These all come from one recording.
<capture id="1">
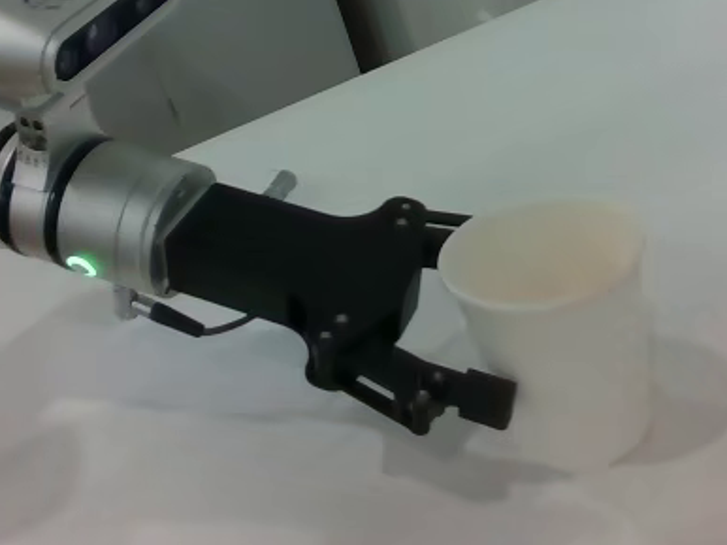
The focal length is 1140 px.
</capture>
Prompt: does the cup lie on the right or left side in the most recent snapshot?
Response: Right.

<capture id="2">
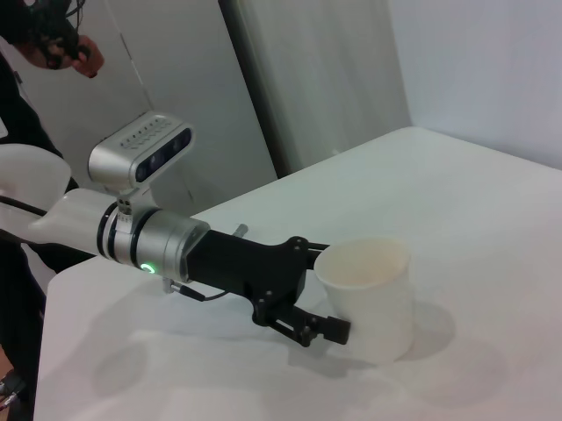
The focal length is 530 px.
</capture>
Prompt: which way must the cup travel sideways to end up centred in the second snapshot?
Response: Left.

